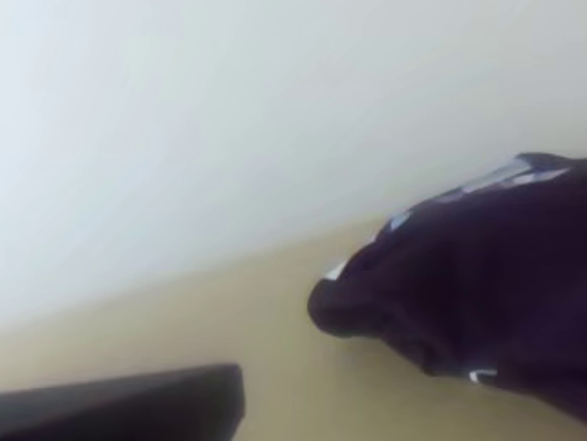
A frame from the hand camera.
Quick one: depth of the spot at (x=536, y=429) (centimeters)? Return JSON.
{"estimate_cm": 25.4}

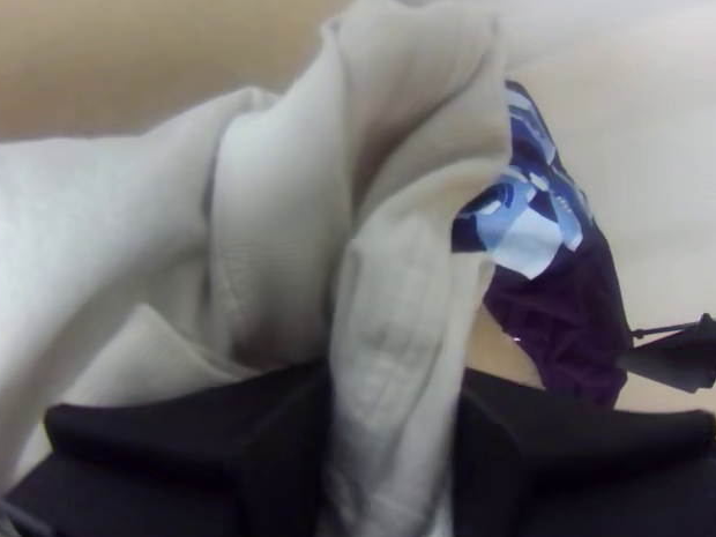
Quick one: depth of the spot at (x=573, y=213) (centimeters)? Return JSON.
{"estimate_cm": 25.0}

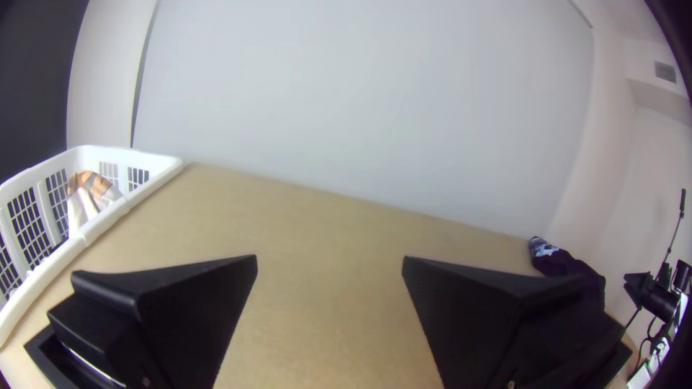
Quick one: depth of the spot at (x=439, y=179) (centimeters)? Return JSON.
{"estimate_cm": 75.6}

